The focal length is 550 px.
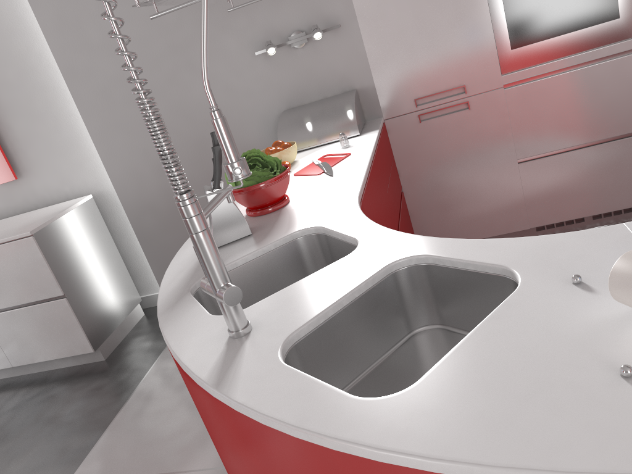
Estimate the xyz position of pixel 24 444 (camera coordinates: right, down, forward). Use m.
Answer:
(-1.43, 1.02, 2.68)

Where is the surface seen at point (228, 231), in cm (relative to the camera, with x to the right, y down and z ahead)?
(-27, -2, 167)

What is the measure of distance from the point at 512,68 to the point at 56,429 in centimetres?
285

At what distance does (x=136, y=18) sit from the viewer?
2844 millimetres

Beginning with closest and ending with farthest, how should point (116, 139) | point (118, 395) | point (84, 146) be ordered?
point (118, 395)
point (116, 139)
point (84, 146)

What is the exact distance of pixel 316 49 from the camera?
2749 millimetres

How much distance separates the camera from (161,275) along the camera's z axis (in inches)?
136

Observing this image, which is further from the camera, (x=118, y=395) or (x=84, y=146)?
(x=84, y=146)

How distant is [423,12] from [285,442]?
2306 mm

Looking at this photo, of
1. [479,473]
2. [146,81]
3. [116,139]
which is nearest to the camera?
[479,473]

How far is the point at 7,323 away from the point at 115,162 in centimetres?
115

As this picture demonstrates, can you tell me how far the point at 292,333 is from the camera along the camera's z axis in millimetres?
1054

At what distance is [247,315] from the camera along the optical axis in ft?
3.89

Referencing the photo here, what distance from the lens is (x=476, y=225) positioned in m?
2.97

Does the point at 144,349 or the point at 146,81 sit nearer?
the point at 146,81

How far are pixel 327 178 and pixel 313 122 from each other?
2.26 feet

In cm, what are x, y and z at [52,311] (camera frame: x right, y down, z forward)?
(-150, 43, 313)

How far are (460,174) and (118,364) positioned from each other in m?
2.20

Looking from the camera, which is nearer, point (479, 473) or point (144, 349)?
point (479, 473)

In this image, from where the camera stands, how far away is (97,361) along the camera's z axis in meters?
3.28

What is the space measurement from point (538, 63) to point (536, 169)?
52cm

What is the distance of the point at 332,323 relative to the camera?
43.7 inches

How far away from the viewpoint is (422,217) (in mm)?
3010
